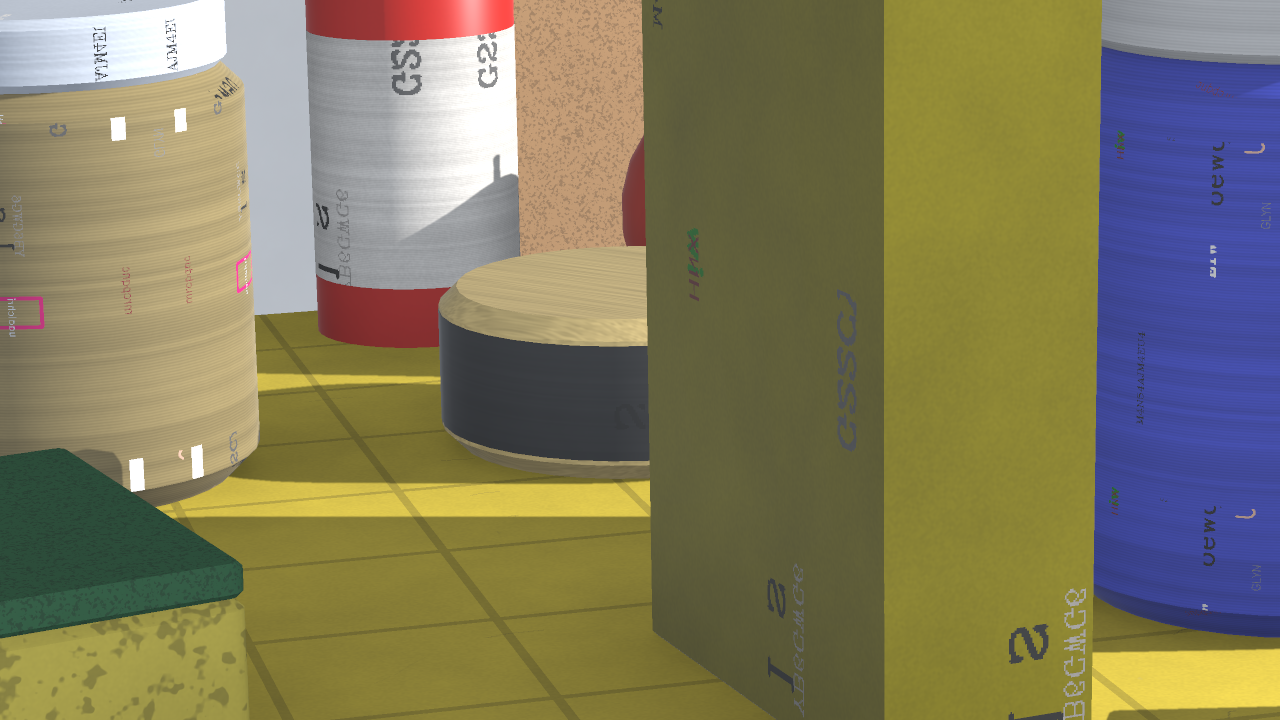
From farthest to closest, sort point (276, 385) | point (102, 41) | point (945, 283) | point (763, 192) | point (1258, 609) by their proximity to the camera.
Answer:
point (276, 385)
point (102, 41)
point (1258, 609)
point (763, 192)
point (945, 283)

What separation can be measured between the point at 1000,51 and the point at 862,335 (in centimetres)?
4.9

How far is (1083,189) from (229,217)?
23.8cm

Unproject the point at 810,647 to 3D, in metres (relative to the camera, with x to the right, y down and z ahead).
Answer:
(0.028, 0.047, 0.552)

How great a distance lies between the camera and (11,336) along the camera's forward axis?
682 mm

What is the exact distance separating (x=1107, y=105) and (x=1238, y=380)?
0.177 feet

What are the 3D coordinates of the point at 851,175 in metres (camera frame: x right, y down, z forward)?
(0.033, -0.028, 0.520)

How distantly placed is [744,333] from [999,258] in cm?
5.9

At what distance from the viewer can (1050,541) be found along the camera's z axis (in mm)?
535

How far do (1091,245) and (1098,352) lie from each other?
88mm

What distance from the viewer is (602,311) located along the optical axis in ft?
2.361

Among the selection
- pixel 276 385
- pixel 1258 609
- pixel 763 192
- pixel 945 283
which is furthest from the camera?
pixel 276 385

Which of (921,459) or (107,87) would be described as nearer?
(921,459)

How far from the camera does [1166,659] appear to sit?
1.961ft

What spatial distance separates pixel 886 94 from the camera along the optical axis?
1.662ft

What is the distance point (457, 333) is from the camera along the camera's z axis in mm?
732

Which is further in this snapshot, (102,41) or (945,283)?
(102,41)

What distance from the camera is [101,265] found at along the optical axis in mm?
682

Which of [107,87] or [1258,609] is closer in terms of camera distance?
[1258,609]

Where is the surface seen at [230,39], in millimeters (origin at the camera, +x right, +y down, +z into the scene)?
(-335, -262, 2760)

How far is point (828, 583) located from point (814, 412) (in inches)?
1.09

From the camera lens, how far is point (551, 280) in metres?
0.751

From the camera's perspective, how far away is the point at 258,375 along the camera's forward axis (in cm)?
81.7
